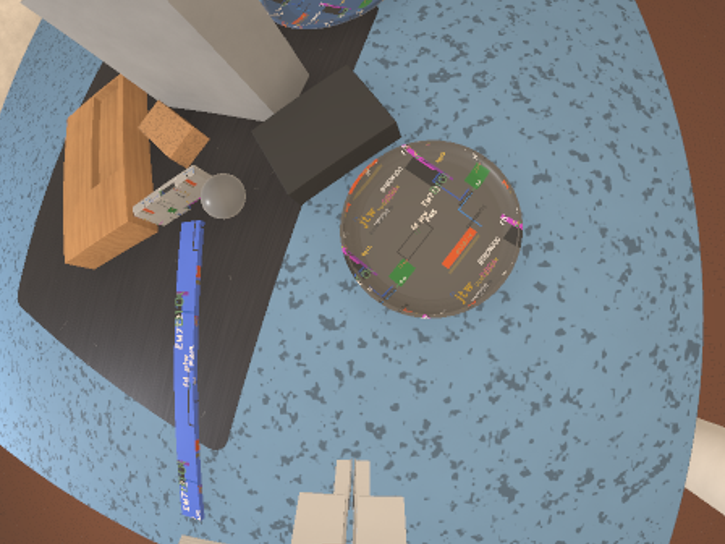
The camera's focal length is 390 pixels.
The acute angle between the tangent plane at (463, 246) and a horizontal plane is 0 deg.
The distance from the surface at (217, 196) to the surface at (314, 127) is 9.7 cm.
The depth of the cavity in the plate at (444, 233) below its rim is 0.8 cm.
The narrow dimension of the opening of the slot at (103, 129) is 4.4 cm.
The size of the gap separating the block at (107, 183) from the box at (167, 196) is 0.8 cm.
